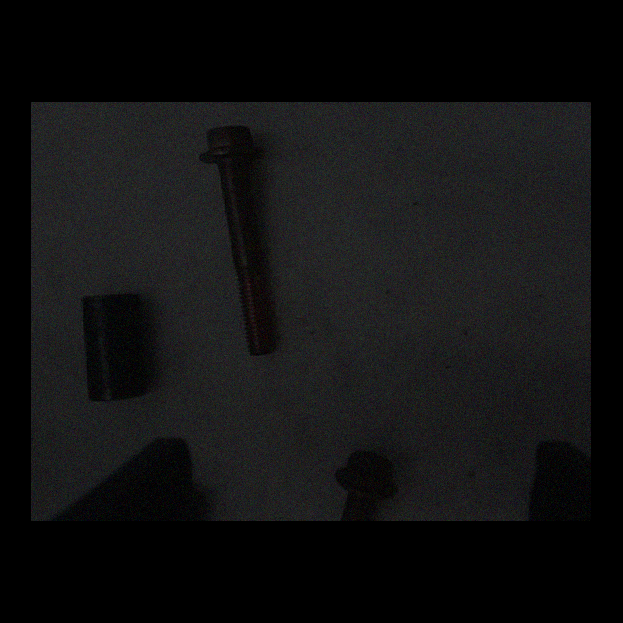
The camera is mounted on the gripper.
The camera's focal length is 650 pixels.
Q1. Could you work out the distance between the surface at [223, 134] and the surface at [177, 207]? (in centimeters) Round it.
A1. Approximately 3 cm

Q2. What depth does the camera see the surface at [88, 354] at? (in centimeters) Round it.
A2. Approximately 22 cm

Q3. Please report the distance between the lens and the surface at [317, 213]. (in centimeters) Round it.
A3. Approximately 22 cm

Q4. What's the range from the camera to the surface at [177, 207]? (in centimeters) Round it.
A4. Approximately 23 cm

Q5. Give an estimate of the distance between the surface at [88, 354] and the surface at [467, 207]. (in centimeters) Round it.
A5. Approximately 13 cm

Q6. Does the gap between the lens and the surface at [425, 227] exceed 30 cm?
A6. No

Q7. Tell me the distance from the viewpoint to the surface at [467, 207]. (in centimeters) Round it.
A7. Approximately 22 cm

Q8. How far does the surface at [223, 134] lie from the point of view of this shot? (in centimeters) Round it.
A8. Approximately 21 cm

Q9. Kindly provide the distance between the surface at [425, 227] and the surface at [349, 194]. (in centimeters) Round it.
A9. Approximately 3 cm

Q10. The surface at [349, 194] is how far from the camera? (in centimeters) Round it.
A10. Approximately 22 cm

